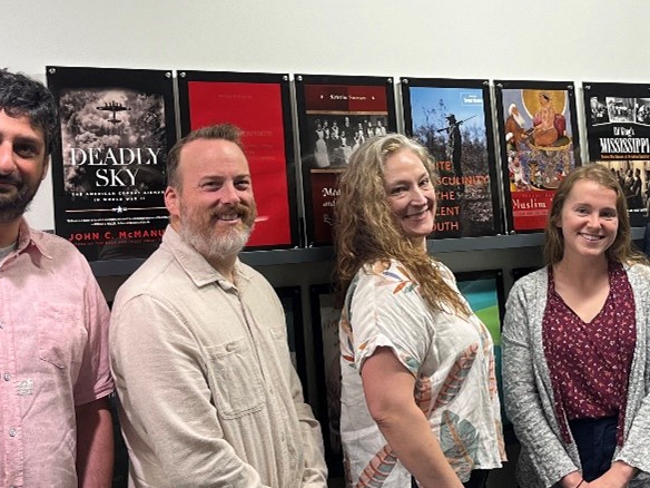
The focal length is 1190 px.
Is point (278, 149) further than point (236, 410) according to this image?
Yes

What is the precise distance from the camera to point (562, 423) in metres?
2.80

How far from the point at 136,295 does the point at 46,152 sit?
31 centimetres

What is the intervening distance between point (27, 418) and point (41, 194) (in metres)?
0.62

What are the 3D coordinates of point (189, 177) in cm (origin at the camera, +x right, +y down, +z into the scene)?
(-26, -13, 237)

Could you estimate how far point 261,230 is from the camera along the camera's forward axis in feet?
9.05

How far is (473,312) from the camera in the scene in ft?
9.26

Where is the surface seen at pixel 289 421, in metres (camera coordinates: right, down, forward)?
(-0.07, 0.35, 2.44)

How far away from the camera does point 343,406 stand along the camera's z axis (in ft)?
8.57

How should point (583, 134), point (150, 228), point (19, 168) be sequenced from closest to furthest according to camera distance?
point (19, 168)
point (150, 228)
point (583, 134)

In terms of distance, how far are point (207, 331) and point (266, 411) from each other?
21cm

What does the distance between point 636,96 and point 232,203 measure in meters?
1.54

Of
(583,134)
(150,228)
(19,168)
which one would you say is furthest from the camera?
(583,134)

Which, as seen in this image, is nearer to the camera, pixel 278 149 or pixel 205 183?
pixel 205 183

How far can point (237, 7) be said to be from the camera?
2.80 m

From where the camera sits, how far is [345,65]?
9.66ft

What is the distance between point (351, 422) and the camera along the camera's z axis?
2597 mm

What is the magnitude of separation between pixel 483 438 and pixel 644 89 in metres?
1.36

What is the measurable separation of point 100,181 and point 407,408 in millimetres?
820

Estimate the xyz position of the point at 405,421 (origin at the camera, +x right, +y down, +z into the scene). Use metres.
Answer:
(0.16, 0.36, 2.42)

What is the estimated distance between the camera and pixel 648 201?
3376 millimetres

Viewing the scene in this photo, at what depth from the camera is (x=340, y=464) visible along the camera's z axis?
282 cm

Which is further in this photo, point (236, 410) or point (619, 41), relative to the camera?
point (619, 41)
